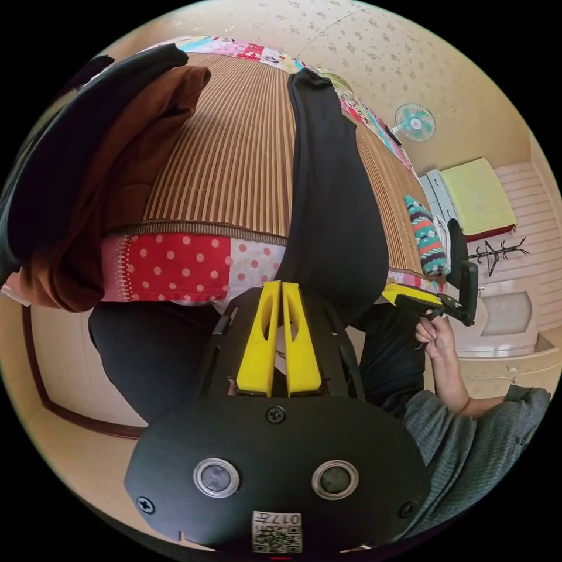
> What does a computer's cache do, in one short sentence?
It keeps frequently used data close at hand so it can be reached faster.
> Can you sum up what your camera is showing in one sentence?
A fisheye view shows a yellow-jawed gripper in front of a bed with a striped mat and dark and brown clothes on it, while a person at the right holds another yellow-jawed gripper.
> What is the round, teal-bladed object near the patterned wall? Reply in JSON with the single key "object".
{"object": "fan"}
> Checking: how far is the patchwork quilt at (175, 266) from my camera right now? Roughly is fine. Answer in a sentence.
The z-distance from the camera to the patchwork quilt at (175, 266) is 0.16 m.
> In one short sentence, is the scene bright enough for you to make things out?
Yes, the room is well lit and most things are easy to make out.
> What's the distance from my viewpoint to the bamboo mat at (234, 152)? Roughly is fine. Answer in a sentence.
Judging by eye, the bamboo mat at (234, 152) is 0.19 m from the camera.
